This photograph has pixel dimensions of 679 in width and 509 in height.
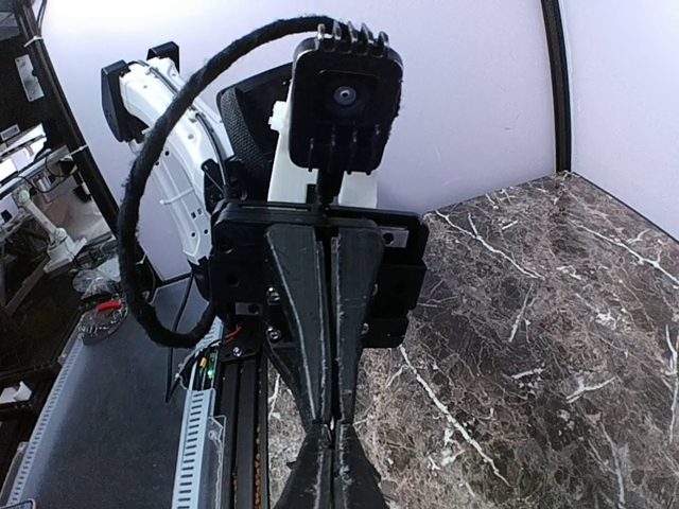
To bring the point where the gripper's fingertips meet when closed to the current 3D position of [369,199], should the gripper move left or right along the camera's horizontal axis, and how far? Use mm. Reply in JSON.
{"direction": "right", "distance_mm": 19}

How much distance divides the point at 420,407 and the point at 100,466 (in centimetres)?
45.8

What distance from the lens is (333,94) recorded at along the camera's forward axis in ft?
0.372

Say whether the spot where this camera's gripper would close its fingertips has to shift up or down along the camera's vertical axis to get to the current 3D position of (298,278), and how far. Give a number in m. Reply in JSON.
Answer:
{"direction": "up", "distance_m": 0.044}

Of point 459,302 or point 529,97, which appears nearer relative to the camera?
point 459,302

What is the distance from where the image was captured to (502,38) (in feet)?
1.957

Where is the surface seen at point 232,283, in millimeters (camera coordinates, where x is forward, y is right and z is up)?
(155, -42, -13)

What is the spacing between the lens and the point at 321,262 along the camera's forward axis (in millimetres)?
134

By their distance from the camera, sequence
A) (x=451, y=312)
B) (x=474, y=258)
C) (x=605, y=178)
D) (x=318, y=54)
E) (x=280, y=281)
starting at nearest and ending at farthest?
(x=318, y=54) < (x=280, y=281) < (x=451, y=312) < (x=474, y=258) < (x=605, y=178)

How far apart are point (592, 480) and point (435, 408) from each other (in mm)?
194

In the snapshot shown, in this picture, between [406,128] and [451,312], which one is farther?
[406,128]

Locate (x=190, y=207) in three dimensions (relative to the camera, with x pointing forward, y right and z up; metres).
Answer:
(0.440, -0.177, 0.061)

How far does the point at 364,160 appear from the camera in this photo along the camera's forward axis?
0.427 feet

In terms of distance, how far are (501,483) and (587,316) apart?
25.3cm

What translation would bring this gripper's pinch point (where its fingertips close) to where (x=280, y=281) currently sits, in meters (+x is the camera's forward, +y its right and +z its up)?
(0.033, -0.017, 0.043)

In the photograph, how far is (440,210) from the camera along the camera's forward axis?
70.8cm

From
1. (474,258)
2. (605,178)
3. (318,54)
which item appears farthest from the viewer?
(605,178)

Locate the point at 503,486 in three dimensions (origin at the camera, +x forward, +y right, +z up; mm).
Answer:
(272, 167, -221)

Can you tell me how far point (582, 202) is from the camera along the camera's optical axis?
589 mm

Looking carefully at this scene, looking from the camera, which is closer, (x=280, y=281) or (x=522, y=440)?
(x=280, y=281)

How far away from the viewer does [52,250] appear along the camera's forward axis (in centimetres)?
106.3

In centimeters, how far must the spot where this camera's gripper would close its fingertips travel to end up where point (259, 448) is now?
35.3

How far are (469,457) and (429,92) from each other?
62.4 centimetres

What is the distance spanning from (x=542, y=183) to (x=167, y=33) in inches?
31.53

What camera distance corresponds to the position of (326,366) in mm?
106

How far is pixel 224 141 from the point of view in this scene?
0.293 meters

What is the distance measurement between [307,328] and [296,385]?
25 mm
